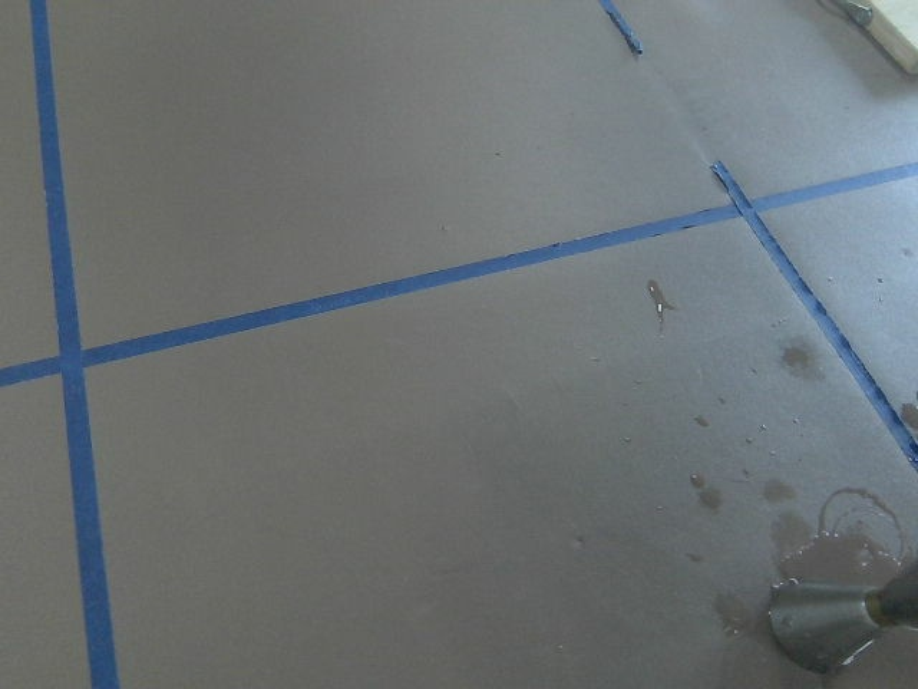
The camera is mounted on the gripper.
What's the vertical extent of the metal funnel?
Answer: 42 mm.
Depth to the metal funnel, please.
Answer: 288 mm.
